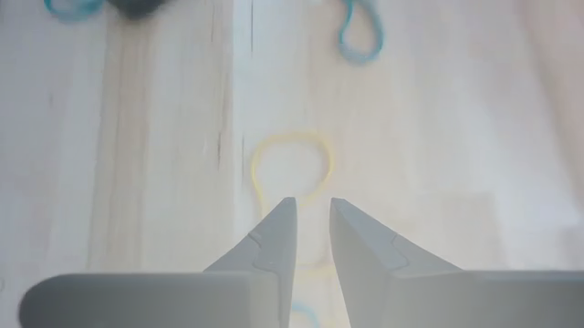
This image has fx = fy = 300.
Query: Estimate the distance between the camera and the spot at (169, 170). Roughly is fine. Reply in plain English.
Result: Along the camera's viewing axis, the spot at (169, 170) is 15 centimeters out.
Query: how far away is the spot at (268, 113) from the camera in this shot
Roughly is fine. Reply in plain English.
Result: The spot at (268, 113) has a depth from the camera of 16 centimeters.
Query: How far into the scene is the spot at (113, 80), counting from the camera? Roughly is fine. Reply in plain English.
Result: From where the picture was taken, the spot at (113, 80) is about 16 centimeters away.
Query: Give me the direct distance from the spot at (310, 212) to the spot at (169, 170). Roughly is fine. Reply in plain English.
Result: Taking depth into account, the spot at (310, 212) and the spot at (169, 170) are 7 centimeters apart.
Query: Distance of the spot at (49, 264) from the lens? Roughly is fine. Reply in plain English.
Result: The depth of the spot at (49, 264) is 14 centimeters.
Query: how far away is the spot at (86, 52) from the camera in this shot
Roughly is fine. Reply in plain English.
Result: The spot at (86, 52) is at a depth of 17 centimeters.
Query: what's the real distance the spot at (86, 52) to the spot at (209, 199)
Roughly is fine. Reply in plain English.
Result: The real-world distance between the spot at (86, 52) and the spot at (209, 199) is approximately 11 centimeters.
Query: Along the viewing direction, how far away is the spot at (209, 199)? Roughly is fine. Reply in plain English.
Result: In this image, the depth of the spot at (209, 199) is roughly 15 centimeters.
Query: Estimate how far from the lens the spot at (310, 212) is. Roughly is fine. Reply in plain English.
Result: The spot at (310, 212) has a depth from the camera of 15 centimeters.
